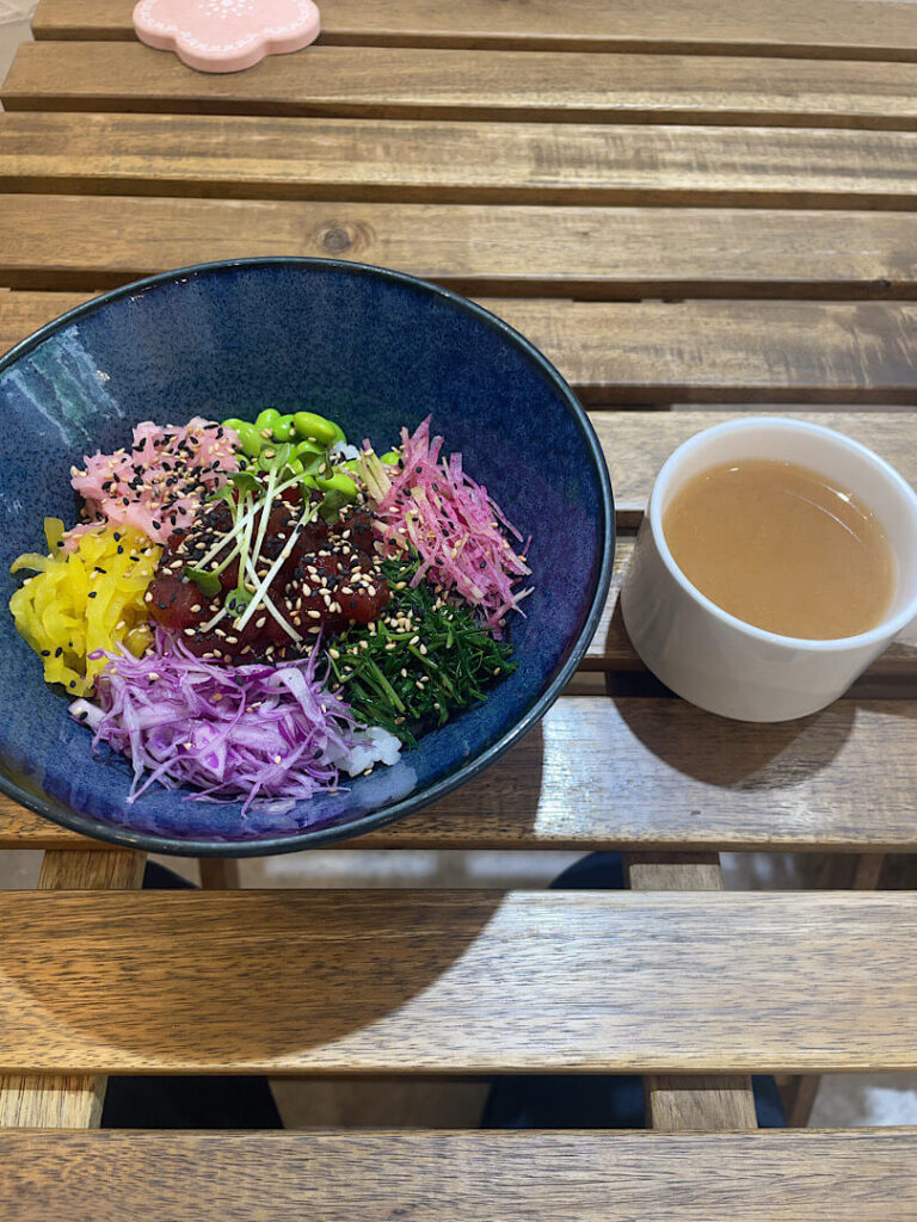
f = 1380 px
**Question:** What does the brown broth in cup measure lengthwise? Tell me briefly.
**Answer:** It's about 7.7 centimeters long.

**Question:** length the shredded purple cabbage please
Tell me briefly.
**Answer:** It's 8.2 centimeters long.

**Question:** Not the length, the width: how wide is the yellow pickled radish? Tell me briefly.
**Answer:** About 4.8 centimeters across.

